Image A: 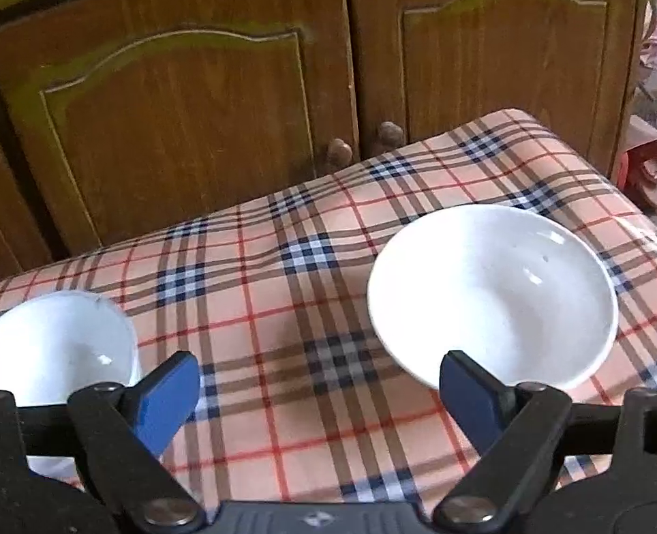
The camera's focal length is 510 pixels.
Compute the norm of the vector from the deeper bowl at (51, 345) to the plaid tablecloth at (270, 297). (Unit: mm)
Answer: 158 mm
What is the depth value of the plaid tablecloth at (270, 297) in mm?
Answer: 363 mm
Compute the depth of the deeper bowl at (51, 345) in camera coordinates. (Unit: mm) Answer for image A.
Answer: 301 mm
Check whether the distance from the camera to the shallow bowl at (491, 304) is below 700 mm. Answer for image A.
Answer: yes
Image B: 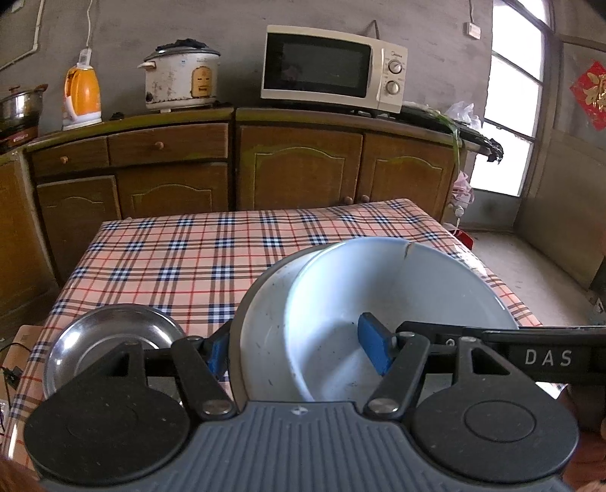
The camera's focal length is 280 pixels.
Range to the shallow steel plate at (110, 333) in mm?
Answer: 318 mm
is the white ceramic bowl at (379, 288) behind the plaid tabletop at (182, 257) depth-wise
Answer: no
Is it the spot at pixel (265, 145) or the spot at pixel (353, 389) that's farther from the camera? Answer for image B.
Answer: the spot at pixel (265, 145)
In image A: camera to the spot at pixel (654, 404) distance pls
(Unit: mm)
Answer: 84 mm
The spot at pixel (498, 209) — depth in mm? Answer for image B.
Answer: 1833 mm
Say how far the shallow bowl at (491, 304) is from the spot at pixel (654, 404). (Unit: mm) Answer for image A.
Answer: 257 mm
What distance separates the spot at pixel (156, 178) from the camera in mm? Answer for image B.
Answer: 728 mm
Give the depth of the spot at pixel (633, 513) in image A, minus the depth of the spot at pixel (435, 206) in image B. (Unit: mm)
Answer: -874 mm
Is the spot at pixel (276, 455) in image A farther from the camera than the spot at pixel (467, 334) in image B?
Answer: yes
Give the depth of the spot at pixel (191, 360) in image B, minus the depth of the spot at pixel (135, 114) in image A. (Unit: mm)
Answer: -404 mm
